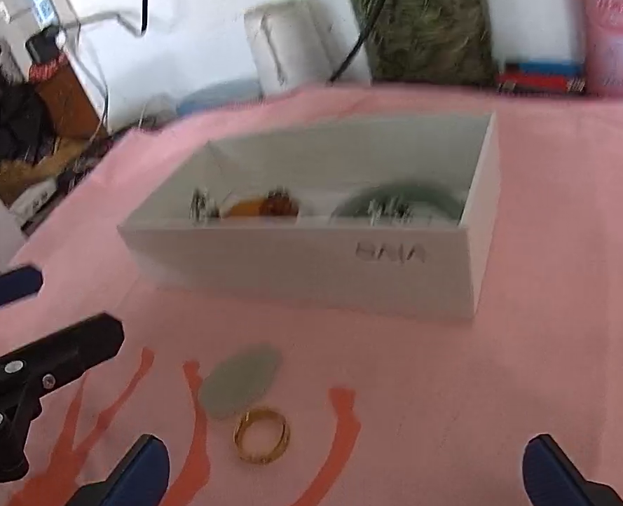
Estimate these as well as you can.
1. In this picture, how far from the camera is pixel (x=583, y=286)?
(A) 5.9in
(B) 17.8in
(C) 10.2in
A
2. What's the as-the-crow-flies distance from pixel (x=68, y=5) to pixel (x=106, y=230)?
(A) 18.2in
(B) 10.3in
A
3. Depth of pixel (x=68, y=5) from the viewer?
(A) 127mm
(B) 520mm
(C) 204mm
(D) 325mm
B
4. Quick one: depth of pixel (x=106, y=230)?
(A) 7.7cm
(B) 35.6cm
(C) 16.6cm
B
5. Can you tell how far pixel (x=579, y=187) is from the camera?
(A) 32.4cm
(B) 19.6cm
B
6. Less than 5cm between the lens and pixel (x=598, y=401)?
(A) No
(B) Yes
A
